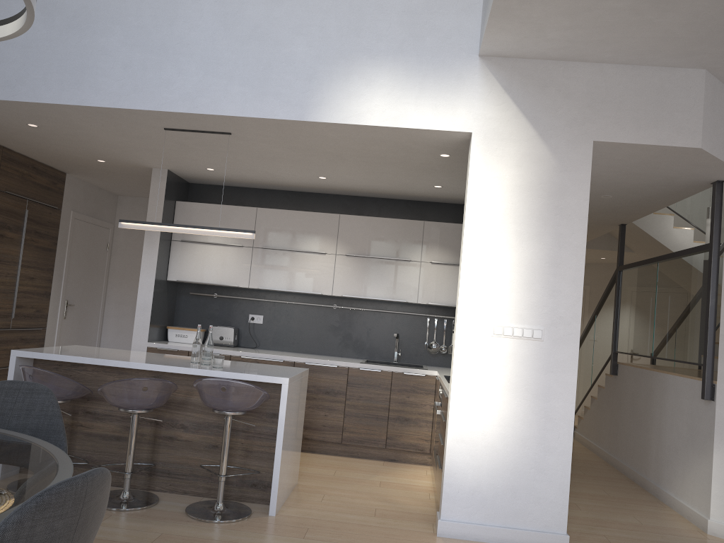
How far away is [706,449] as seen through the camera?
449 cm

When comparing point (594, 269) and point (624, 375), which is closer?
point (624, 375)

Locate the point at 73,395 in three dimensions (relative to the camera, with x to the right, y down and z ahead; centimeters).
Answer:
(-181, 78, 392)

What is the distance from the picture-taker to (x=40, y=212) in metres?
6.28

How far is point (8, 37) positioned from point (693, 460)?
16.3ft

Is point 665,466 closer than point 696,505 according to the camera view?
No

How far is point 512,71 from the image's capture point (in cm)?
398

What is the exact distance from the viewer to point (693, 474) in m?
4.66

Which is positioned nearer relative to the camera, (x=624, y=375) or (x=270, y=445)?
(x=270, y=445)

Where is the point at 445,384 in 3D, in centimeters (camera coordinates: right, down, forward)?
(59, 81, 445)

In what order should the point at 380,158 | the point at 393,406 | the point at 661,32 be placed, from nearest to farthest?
the point at 661,32 → the point at 380,158 → the point at 393,406

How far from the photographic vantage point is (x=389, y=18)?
4069mm

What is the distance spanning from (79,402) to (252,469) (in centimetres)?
128

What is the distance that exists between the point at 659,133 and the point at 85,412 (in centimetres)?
413

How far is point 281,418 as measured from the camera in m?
3.92

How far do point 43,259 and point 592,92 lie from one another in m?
5.40

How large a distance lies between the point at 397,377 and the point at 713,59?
3.43m

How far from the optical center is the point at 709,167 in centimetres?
425

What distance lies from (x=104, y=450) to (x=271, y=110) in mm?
2513

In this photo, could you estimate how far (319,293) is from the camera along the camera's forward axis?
19.9ft

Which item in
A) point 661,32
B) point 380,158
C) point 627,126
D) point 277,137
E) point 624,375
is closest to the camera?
point 661,32

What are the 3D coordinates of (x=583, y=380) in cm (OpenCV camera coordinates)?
(268, 131, 759)

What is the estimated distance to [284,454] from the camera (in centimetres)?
401
